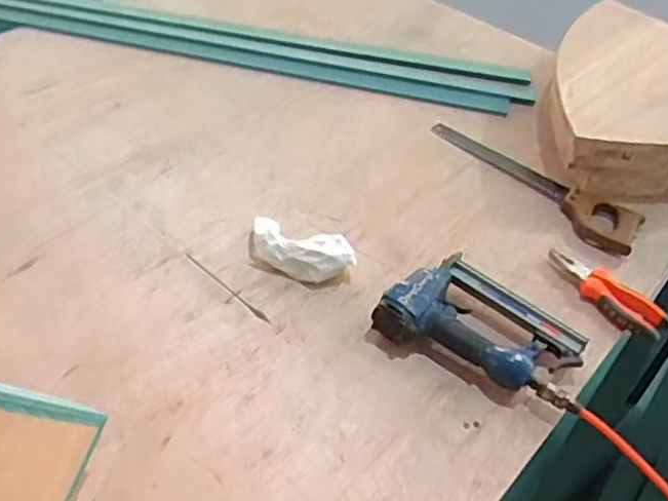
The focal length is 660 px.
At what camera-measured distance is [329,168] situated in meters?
1.022

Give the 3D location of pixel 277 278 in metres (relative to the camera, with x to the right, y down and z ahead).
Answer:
(-0.077, 0.038, 0.889)

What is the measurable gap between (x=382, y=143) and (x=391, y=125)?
5.4 centimetres

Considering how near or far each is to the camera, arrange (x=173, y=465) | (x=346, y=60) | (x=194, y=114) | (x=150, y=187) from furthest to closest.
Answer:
(x=346, y=60)
(x=194, y=114)
(x=150, y=187)
(x=173, y=465)

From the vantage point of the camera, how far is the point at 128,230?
3.043 ft

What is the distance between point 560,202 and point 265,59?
0.662 metres

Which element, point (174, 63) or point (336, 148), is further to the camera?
point (174, 63)

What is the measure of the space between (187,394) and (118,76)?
0.655m

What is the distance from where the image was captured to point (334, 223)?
38.30 inches

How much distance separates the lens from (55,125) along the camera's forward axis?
1.061 meters

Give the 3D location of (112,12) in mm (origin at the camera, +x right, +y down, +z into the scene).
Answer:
(-478, -513, 1398)

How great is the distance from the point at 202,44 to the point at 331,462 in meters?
0.958

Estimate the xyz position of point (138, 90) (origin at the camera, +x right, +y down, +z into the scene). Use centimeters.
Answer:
(-33.9, -27.6, 112.2)

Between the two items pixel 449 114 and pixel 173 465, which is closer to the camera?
pixel 173 465

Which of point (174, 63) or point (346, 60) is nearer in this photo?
point (174, 63)

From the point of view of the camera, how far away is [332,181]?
1.017m

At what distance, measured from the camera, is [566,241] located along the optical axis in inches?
38.01

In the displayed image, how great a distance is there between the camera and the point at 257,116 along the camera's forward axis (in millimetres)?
1139

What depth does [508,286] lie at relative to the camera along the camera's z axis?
904 mm

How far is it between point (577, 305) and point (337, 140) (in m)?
0.437

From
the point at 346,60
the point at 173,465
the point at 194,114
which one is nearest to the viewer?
the point at 173,465

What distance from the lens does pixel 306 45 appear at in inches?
52.36

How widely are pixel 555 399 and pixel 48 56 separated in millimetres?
1035
